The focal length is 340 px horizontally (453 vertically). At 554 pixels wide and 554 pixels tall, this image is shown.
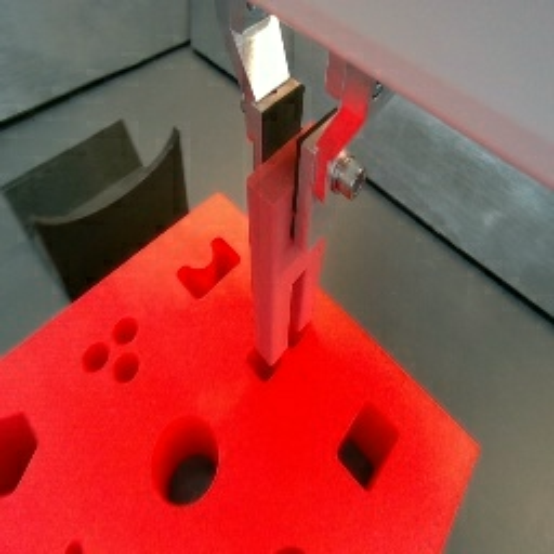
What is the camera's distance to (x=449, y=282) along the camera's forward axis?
316 millimetres

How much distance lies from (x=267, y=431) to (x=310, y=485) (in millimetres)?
31

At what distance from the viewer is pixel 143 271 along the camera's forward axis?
0.237 meters

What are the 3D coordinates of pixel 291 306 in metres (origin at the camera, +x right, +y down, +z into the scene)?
(0.012, 0.012, 0.198)

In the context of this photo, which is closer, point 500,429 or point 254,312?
point 254,312

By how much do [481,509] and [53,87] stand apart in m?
0.533

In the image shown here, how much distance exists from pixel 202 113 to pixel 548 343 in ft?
1.314

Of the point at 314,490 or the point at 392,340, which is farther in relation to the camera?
the point at 392,340

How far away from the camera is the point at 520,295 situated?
0.313 meters

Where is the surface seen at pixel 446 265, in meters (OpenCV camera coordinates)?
(0.171, -0.010, 0.326)

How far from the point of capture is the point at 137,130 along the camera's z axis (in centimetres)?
39.6

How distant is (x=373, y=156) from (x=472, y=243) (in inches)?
4.78

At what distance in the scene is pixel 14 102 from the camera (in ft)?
1.264

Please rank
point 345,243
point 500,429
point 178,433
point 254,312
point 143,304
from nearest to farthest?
1. point 254,312
2. point 178,433
3. point 143,304
4. point 500,429
5. point 345,243

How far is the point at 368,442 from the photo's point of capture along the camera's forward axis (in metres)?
0.218

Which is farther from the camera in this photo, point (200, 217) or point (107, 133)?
point (107, 133)

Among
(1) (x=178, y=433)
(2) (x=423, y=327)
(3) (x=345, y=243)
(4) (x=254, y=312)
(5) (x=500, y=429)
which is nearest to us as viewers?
(4) (x=254, y=312)

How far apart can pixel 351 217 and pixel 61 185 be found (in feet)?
0.919

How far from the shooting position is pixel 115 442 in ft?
0.591

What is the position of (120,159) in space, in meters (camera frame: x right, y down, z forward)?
(-0.152, -0.091, 0.341)

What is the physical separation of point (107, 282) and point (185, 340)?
0.216ft

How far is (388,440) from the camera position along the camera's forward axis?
0.667 feet

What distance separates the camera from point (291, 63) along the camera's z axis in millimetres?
423
